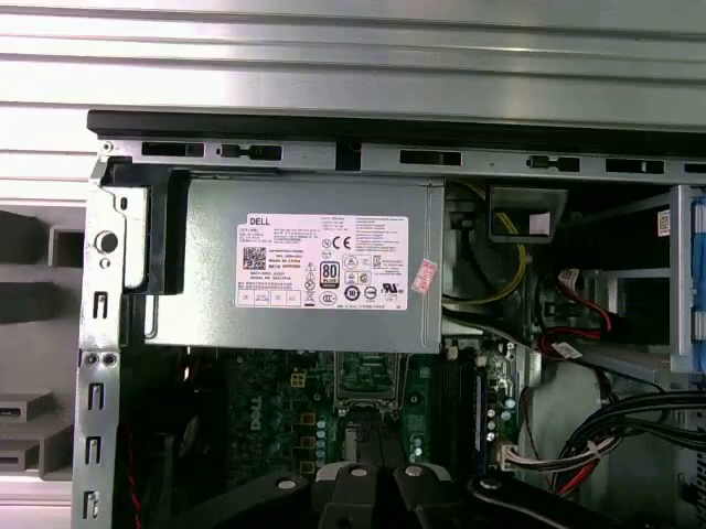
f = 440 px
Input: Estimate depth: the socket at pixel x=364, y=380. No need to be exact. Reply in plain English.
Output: The depth of the socket at pixel x=364, y=380 is 34 centimetres.
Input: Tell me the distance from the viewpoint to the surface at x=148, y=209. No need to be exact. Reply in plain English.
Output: The photo places the surface at x=148, y=209 at a depth of 19 centimetres.
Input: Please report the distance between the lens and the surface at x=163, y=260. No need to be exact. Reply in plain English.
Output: The depth of the surface at x=163, y=260 is 19 centimetres.
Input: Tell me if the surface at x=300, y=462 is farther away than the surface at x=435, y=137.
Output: yes
